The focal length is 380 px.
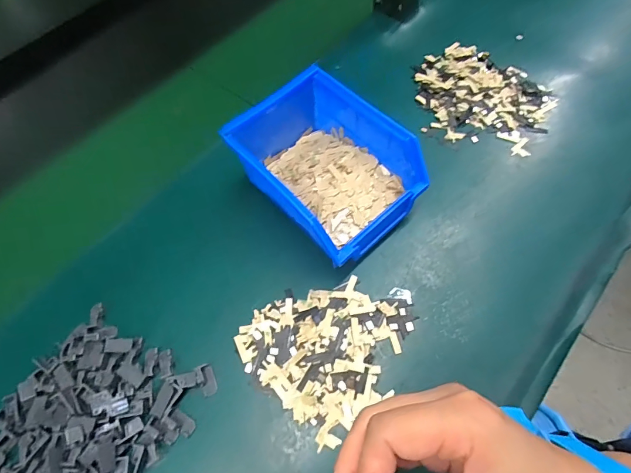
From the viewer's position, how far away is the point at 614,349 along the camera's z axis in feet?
3.134

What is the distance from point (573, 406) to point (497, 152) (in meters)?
0.882

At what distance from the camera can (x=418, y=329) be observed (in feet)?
0.976

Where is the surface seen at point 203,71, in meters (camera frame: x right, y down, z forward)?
(-0.132, -0.194, 0.451)

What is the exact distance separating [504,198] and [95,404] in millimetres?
372

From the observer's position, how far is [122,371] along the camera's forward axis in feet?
0.939

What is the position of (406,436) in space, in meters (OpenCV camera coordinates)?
(0.037, 0.082, 0.158)

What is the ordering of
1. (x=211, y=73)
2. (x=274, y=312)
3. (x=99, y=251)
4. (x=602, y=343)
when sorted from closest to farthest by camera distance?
(x=274, y=312)
(x=99, y=251)
(x=211, y=73)
(x=602, y=343)

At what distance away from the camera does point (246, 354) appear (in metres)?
0.291

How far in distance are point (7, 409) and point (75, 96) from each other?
0.426 m

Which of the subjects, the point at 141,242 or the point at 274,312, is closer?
the point at 274,312

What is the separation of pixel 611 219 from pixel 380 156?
20.6 cm

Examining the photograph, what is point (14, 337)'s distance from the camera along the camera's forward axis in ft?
1.009

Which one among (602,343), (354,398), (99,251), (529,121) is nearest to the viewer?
(354,398)

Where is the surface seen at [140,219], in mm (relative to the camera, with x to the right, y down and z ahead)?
(-163, -16, 358)

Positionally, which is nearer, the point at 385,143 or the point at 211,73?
the point at 385,143

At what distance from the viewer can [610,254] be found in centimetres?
31.3

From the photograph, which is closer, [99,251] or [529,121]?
[99,251]

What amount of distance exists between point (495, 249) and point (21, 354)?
0.392 metres

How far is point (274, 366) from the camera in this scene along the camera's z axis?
285 mm

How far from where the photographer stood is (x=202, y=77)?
0.447 meters

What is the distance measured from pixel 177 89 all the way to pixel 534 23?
1229 millimetres

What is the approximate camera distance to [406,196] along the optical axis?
31.1 centimetres
